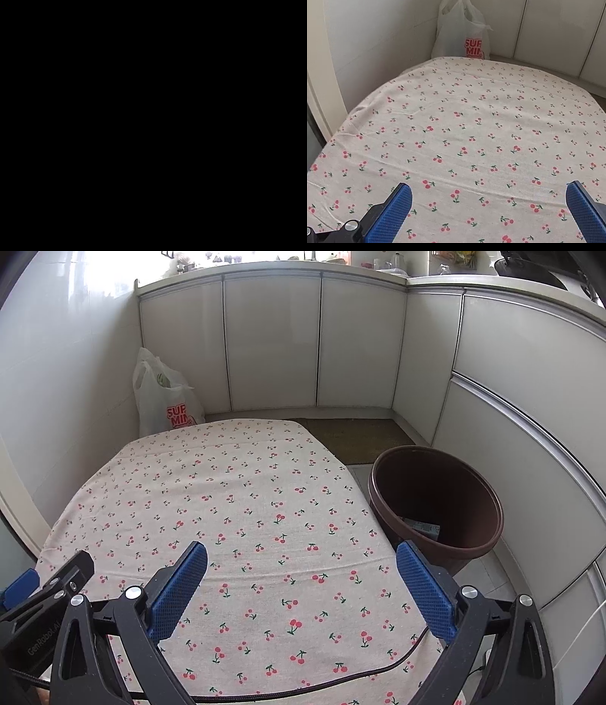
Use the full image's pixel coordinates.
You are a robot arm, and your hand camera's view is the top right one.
Going straight from the white plastic shopping bag seen at column 461, row 27 to the cherry-print cloth seen at column 486, row 143 covers 67.1 centimetres.
distance from the spot at column 366, row 59 to the spot at column 456, row 89 is roughly 31.7 centimetres
Measured in 3D, the distance from the spot at column 413, row 47 to the spot at column 537, row 82 is 53.4 centimetres.
From the viewpoint of this photo, the cherry-print cloth seen at column 486, row 143 is 31.7 centimetres away.
The Euclidean distance from the spot at column 539, row 118 to the spot at column 430, row 150 measures 22.7 centimetres.
